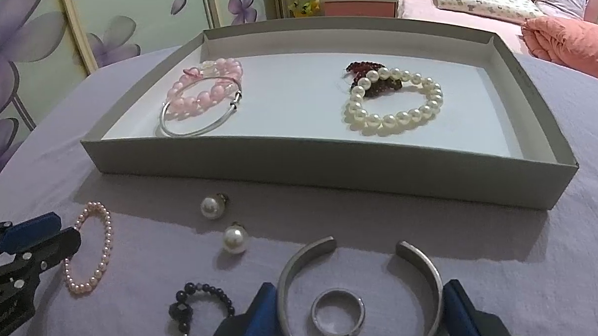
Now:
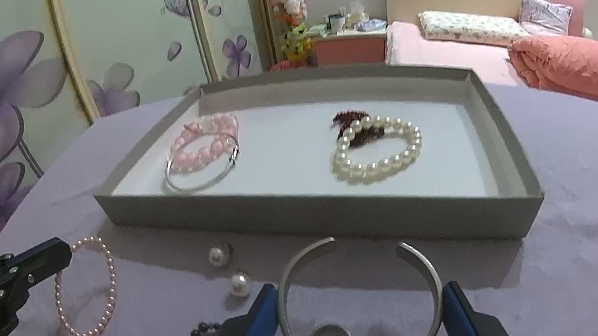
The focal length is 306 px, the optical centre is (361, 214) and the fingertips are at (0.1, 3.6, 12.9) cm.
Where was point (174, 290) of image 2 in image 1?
[162, 245]
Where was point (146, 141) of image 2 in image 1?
[141, 86]
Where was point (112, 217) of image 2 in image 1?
[100, 165]
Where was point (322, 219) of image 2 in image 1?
[332, 171]
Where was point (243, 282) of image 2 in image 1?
[238, 237]
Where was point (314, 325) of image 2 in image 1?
[319, 291]
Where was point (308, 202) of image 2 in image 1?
[317, 151]
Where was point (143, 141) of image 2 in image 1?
[137, 85]
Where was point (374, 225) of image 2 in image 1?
[390, 182]
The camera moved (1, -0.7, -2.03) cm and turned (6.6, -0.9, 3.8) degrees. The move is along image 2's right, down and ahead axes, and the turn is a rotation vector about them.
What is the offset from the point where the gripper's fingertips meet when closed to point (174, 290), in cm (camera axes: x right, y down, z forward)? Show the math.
Match in image 1: (162, 245)
Lens distortion: too large to triangulate
Estimated depth ≈ 15.8 cm
Right of the camera ≈ -11.5 cm
Down from the camera ≈ 4.7 cm
Offset = (right, down, depth) − fingertips = (-11.5, 4.7, 15.8) − (0.1, 3.6, 12.9) = (-11.6, 1.1, 2.9) cm
If I closed now, would that point be between the fingertips? no
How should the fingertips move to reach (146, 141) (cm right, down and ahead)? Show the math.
Match in image 1: (141, 86)
Lens distortion: too large to triangulate
Estimated depth ≈ 24.4 cm
Right of the camera ≈ -21.5 cm
Down from the camera ≈ -7.2 cm
Offset = (right, down, depth) − fingertips = (-21.5, -7.2, 24.4) − (0.1, 3.6, 12.9) = (-21.6, -10.8, 11.5) cm
If I closed now, would that point be between the fingertips? no
